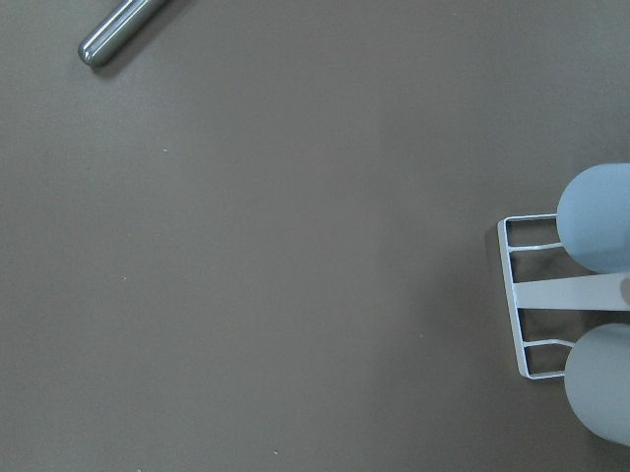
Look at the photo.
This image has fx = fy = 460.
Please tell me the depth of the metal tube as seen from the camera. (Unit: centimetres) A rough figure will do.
Around 41 centimetres.
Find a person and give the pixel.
I can't find the person in this picture.
